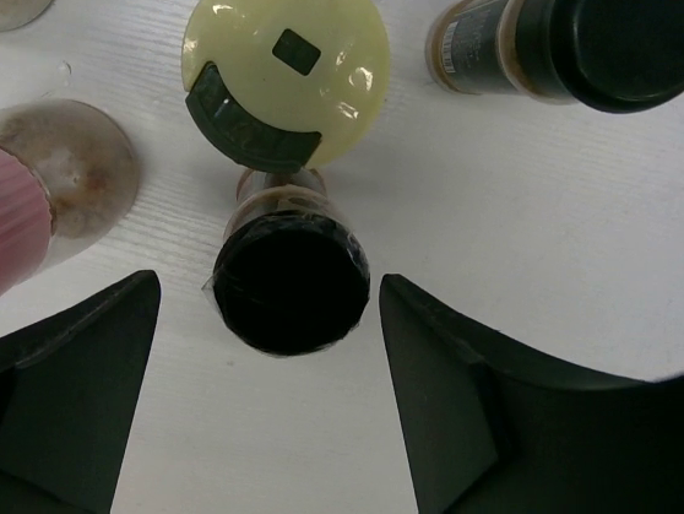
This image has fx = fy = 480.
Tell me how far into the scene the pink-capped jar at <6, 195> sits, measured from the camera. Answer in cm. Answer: I'd say 12.4 cm.
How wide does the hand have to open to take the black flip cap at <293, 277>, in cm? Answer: I'd put it at 3.9 cm.
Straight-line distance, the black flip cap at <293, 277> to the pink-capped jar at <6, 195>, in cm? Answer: Somewhere around 7.8 cm.
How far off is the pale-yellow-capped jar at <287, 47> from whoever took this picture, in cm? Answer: Estimated at 10.3 cm.
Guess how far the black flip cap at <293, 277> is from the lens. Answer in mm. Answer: Estimated at 119 mm.
